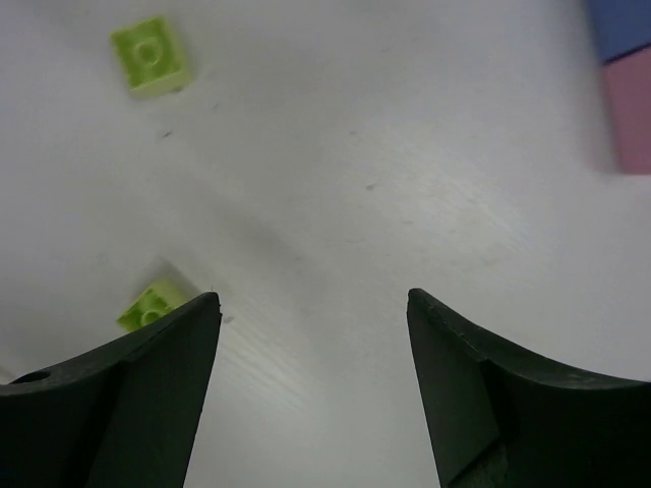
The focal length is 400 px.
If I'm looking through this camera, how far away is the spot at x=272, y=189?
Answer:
The spot at x=272, y=189 sits about 24.2 centimeters away.
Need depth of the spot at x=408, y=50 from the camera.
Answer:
About 23.5 centimeters from the camera.
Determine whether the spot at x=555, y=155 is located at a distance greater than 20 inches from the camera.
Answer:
nope
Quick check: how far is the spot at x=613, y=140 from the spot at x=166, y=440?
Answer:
Just about 29.4 centimeters.
